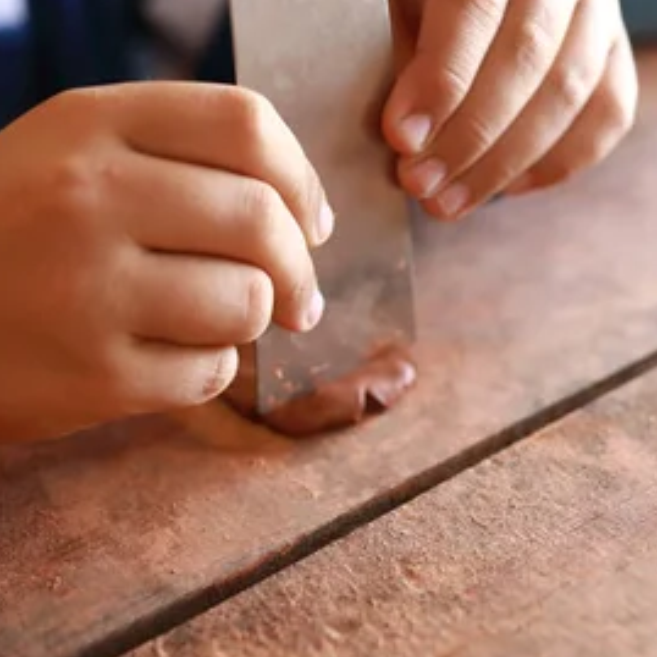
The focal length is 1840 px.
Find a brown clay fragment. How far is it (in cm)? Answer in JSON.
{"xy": [348, 396], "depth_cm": 32.8}
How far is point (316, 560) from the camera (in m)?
0.29
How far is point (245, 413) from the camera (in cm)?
33.3
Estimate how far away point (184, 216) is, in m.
0.29
